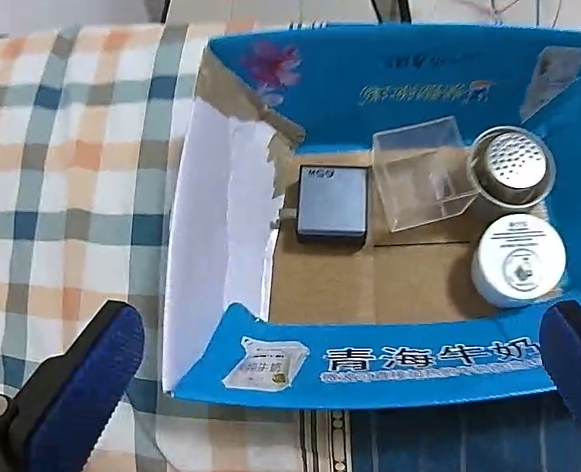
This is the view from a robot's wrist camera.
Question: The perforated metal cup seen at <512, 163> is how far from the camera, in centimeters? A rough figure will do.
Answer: 33 centimeters, roughly.

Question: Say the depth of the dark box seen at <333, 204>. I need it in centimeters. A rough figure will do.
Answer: Roughly 36 centimeters.

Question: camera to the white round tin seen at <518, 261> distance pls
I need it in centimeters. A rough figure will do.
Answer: Depth: 32 centimeters.

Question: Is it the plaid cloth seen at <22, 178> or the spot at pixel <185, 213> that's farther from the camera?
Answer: My answer is the plaid cloth seen at <22, 178>.

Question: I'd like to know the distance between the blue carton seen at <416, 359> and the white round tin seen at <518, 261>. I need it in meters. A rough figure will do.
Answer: 0.11 meters or so.

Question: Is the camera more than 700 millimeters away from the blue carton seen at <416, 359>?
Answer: No

